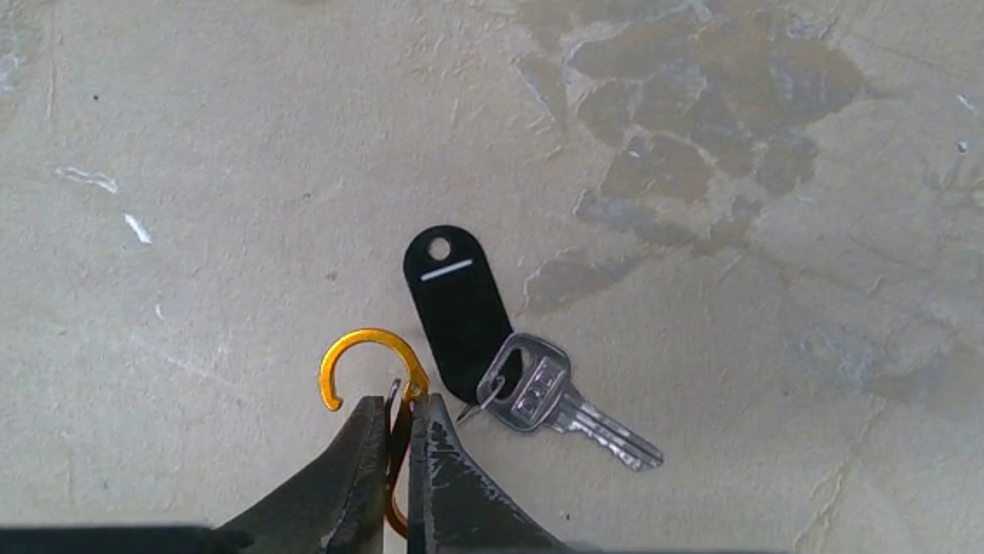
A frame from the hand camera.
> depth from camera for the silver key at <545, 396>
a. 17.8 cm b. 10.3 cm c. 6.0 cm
a
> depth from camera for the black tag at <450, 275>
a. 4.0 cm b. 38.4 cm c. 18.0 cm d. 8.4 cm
c
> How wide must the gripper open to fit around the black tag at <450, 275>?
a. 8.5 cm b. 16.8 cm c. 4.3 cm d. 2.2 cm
d
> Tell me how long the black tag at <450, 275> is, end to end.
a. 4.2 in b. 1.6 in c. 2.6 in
b
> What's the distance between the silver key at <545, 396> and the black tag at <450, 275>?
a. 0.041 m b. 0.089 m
a
